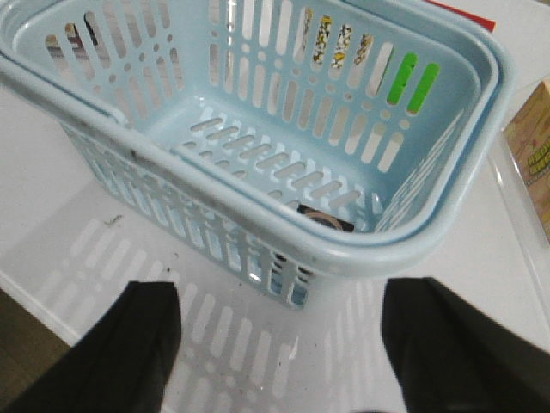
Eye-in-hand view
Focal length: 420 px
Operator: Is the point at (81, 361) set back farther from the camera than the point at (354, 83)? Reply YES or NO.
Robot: NO
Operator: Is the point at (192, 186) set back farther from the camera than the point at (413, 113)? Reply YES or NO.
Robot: NO
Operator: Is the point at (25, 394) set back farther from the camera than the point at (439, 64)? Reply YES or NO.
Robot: NO
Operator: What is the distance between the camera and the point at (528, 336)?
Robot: 0.370 m
